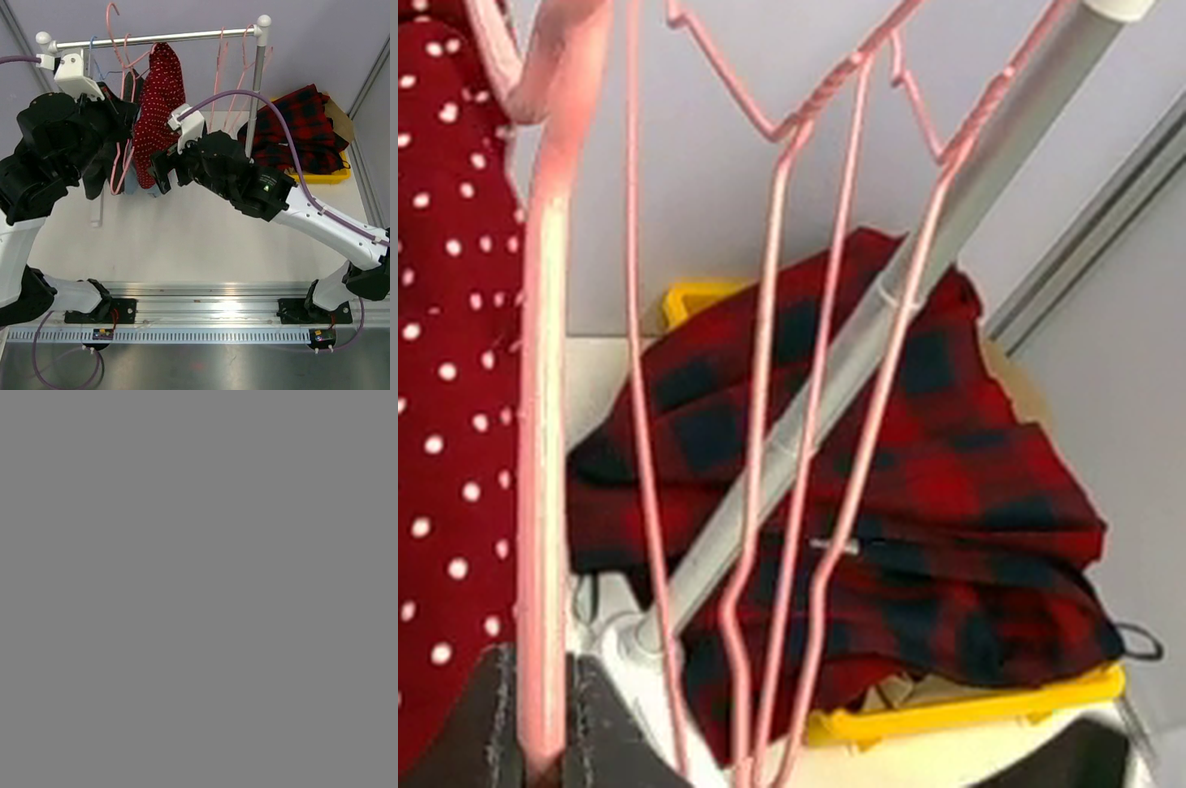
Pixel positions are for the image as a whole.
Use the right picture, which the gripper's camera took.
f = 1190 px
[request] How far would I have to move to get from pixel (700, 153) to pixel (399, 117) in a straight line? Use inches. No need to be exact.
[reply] about 22 in
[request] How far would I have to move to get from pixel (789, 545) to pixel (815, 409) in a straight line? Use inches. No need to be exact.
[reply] about 6 in
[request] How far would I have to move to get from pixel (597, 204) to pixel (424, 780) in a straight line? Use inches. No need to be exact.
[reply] about 30 in
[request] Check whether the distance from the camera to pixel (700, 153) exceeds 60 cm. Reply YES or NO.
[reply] YES
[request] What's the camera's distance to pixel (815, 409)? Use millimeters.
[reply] about 561 mm
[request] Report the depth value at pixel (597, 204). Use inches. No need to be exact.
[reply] about 32 in
